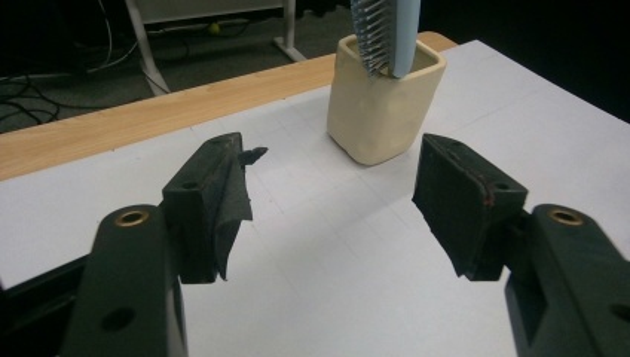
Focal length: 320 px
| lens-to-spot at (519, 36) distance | 28 in |
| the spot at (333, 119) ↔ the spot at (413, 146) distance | 4 in |
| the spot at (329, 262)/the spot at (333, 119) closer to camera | The spot at (329, 262) |
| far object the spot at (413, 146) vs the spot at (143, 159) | The spot at (413, 146) |
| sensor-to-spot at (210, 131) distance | 14 in |
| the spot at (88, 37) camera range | 60 in |
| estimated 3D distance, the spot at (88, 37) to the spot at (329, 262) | 72 in |
